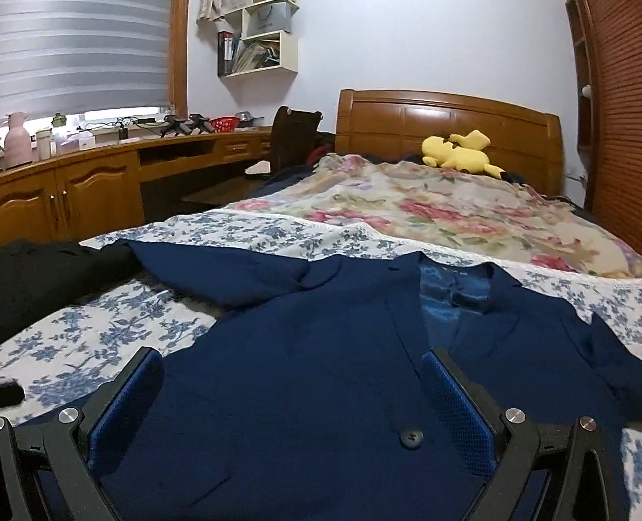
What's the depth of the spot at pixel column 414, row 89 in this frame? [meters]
1.597 meters
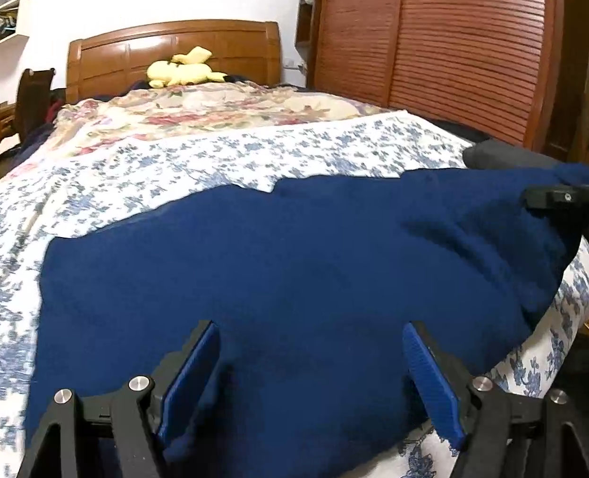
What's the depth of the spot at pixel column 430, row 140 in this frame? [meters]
0.679 meters
